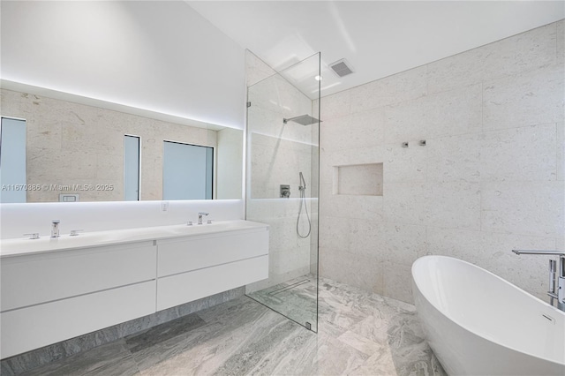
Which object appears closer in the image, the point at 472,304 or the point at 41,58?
the point at 41,58

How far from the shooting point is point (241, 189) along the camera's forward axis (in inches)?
111

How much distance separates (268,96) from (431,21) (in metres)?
1.64

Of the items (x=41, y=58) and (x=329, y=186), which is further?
(x=329, y=186)

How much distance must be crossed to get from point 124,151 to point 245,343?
187 centimetres

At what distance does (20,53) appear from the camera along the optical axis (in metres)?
1.56

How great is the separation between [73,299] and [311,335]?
1757mm

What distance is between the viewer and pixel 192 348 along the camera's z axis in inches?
73.5

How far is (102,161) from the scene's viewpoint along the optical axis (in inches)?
73.3

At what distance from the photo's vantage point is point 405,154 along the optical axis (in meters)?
2.81

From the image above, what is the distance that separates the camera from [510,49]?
87.3 inches

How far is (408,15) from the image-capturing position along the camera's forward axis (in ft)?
6.72

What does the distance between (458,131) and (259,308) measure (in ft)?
9.19

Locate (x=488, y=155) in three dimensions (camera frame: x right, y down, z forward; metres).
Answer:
(1.99, -0.31, 2.30)

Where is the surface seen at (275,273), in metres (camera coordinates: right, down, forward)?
(-0.07, 0.94, 2.62)

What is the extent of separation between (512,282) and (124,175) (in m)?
3.54

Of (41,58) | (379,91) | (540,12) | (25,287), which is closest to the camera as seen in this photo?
(25,287)

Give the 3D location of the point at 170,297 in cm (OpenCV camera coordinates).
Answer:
(-83, 81, 177)

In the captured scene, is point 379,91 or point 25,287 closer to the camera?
point 25,287

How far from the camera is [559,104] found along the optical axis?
6.61 feet

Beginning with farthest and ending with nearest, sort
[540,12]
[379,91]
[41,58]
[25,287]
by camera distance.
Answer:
[379,91] > [540,12] > [41,58] > [25,287]

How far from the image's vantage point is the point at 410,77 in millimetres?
2807

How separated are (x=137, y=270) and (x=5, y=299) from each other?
58 cm
